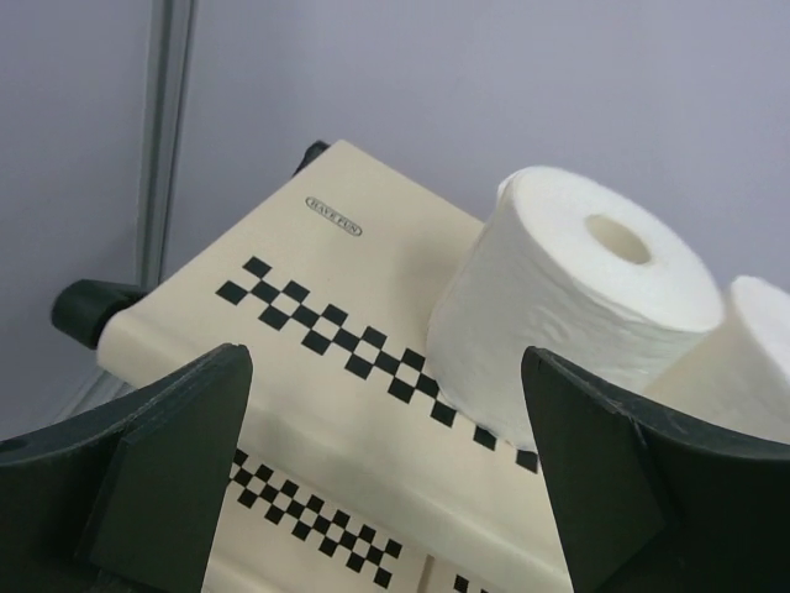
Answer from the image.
### The bare white paper towel roll at (x=574, y=272) left of the gripper?
nope

### How far is the bare white paper towel roll at (x=574, y=272) in front of your fingers, counting only the direction they point?
about 4.6 centimetres

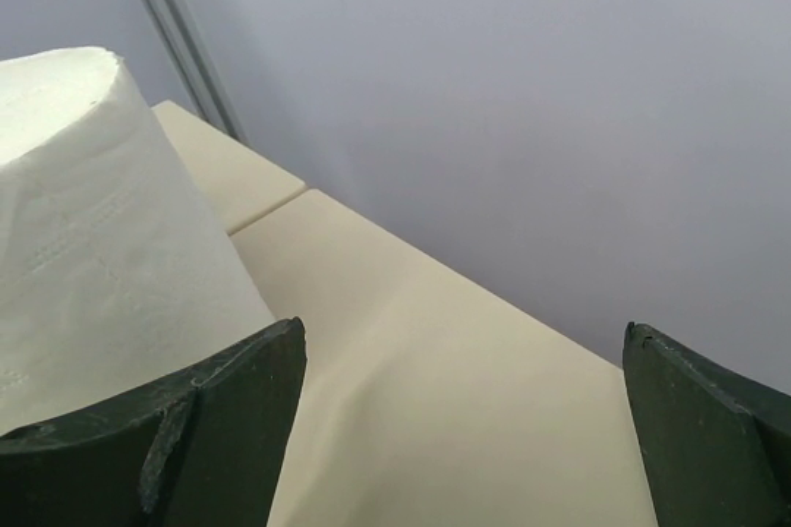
### The roll left of the gripper?
yep

### How far is the roll in front of your fingers, counting only the direction they point?
about 0.7 centimetres

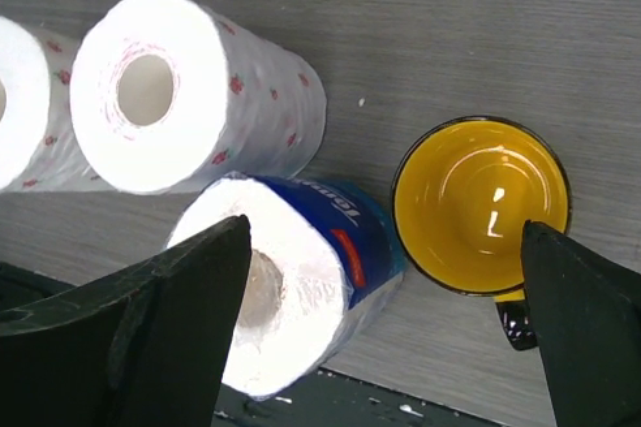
### The yellow mug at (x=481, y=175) left of the gripper?
nope

### How far is the flower-printed paper towel roll at (x=185, y=99) in front of your fingers, counting only the direction they point?
about 11.4 centimetres

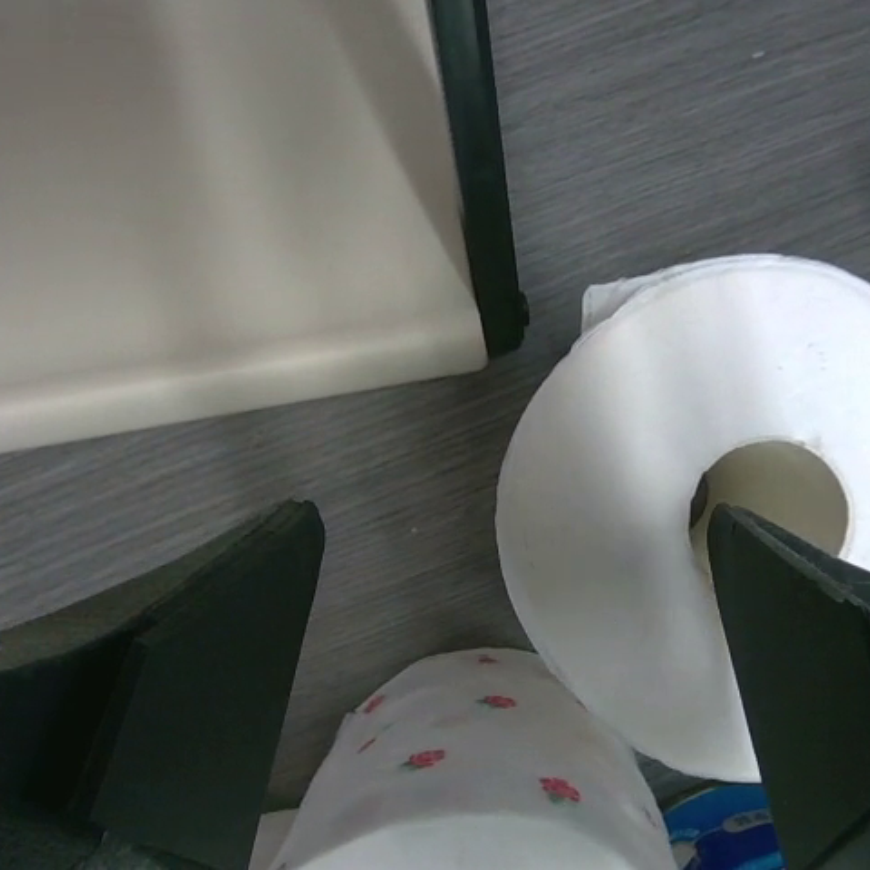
### The bare white roll at (x=774, y=367) left of the gripper?
nope

### How far is the bare white roll at (x=774, y=367) in front of your fingers, counting only the direction they point?
about 2.6 centimetres

